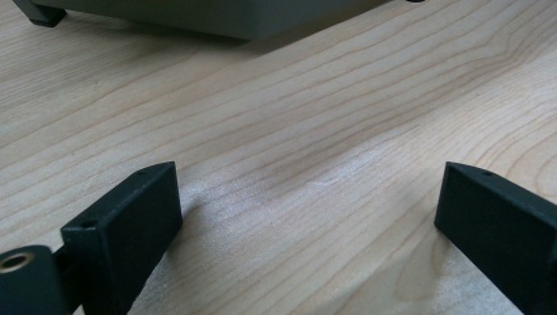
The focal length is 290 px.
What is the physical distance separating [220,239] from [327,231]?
40mm

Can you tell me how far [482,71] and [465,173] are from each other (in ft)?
0.328

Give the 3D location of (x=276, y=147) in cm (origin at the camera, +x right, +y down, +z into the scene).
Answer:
(-0.1, -0.4, 12.5)

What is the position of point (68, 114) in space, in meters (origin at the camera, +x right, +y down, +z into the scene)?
(-0.098, -0.020, 0.132)

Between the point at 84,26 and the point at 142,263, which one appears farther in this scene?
the point at 84,26

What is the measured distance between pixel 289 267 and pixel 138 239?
5.3cm

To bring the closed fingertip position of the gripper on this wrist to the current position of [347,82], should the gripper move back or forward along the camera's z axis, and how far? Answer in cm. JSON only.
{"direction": "forward", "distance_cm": 2.9}

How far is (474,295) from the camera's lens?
0.317ft

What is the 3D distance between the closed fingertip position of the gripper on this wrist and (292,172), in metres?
0.007

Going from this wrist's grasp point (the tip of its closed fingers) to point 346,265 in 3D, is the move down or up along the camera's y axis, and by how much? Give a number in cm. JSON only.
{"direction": "down", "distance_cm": 3.1}

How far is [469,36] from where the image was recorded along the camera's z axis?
0.159 meters

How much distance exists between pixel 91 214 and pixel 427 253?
10.6 centimetres

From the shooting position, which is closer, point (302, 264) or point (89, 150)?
point (302, 264)

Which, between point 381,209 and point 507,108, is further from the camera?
point 507,108

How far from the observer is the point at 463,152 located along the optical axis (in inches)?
4.86

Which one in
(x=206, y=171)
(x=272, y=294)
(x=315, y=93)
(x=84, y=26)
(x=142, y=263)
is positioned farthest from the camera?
(x=84, y=26)

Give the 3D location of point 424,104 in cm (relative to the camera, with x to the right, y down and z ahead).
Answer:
(7.0, -2.6, 13.6)

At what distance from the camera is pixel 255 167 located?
4.72 inches

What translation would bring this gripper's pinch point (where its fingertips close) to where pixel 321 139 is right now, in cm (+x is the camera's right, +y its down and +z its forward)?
(0.9, -1.5, 1.3)

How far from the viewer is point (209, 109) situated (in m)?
0.134

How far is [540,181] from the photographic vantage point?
11.7 centimetres

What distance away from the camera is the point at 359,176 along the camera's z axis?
0.388 feet

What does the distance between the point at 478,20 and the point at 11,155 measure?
9.80 inches

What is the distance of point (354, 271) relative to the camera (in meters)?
0.101

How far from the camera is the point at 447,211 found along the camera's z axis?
3.47 inches

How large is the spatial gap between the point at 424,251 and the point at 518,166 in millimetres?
60

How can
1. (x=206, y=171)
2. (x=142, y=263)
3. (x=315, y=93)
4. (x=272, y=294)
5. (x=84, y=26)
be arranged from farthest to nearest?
(x=84, y=26) > (x=315, y=93) > (x=206, y=171) > (x=272, y=294) > (x=142, y=263)
